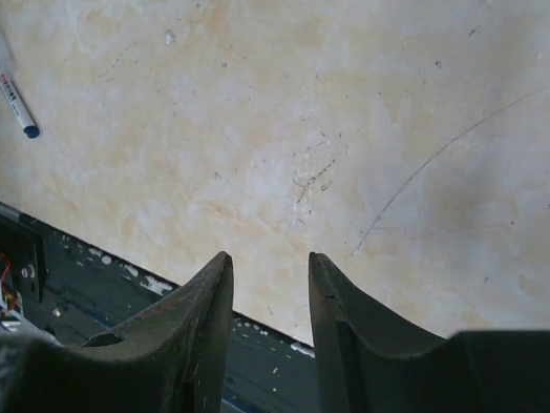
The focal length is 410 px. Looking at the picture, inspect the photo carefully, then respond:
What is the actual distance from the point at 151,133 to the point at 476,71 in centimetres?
20.2

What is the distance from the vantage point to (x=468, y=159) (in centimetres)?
17.0

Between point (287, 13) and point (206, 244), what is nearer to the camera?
point (287, 13)

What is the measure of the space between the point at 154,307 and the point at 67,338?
355 millimetres

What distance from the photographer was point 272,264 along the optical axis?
24.1cm

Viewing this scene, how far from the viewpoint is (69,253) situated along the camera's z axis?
0.37 m

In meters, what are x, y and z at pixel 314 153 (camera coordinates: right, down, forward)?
(0.020, -0.027, 0.211)

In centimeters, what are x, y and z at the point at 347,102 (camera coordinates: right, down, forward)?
(3.5, -5.0, 19.5)

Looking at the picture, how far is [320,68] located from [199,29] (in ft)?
0.28

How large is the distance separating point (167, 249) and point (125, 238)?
1.89 inches

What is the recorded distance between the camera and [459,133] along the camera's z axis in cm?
17.0

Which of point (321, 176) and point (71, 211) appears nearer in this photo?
point (321, 176)

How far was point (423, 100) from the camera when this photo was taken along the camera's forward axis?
0.577 feet

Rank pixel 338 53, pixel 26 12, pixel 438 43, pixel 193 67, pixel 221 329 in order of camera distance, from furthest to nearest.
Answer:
pixel 26 12, pixel 193 67, pixel 338 53, pixel 438 43, pixel 221 329

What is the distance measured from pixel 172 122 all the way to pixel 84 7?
0.387 ft

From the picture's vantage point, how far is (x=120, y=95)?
0.955 feet

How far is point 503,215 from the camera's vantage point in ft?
0.55

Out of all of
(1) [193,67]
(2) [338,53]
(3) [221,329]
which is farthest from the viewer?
(1) [193,67]

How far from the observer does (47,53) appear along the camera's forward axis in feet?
1.09

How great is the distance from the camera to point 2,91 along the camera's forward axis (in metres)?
0.37

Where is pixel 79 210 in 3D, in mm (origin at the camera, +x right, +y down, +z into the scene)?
(-166, 4, 351)

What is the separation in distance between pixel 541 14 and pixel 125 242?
0.958ft

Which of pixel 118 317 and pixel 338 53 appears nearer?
pixel 338 53
